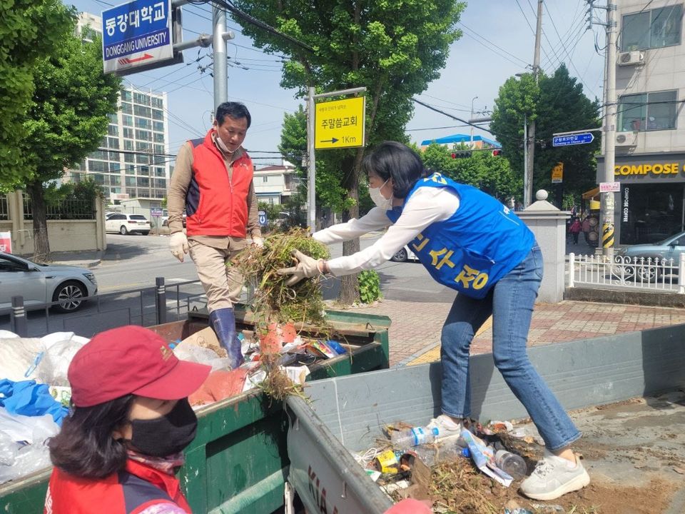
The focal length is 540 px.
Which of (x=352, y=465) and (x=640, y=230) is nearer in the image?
(x=352, y=465)

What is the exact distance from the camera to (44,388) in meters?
2.76

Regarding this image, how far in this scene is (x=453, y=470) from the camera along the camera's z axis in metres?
2.78

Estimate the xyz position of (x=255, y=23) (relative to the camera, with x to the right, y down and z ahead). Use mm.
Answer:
(-1328, -3551, 8133)

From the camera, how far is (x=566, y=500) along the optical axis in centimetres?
254

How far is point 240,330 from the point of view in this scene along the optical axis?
4078mm

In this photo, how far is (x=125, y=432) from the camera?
1339mm

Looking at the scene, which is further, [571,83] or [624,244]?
[571,83]

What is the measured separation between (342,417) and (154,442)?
1580 mm

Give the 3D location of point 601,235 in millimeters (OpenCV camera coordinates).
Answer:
(8450, -686, 17438)

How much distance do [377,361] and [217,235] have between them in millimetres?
1376

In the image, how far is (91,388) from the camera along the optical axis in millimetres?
1255

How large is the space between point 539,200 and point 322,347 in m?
7.66

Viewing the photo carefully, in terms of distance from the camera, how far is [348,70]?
9.23 m

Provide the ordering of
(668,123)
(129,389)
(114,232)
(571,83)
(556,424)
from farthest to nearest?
(114,232), (571,83), (668,123), (556,424), (129,389)

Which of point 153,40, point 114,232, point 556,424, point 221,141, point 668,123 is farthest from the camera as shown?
point 114,232

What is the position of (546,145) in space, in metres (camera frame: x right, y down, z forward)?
(11.19, -6.07, 29.30)

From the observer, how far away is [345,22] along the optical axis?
28.5 feet

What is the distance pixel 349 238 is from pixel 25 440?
2023 mm

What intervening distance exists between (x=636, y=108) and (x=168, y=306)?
20.7 metres

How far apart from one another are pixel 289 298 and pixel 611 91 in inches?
667

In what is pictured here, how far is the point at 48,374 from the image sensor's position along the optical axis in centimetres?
309

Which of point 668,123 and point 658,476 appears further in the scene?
point 668,123
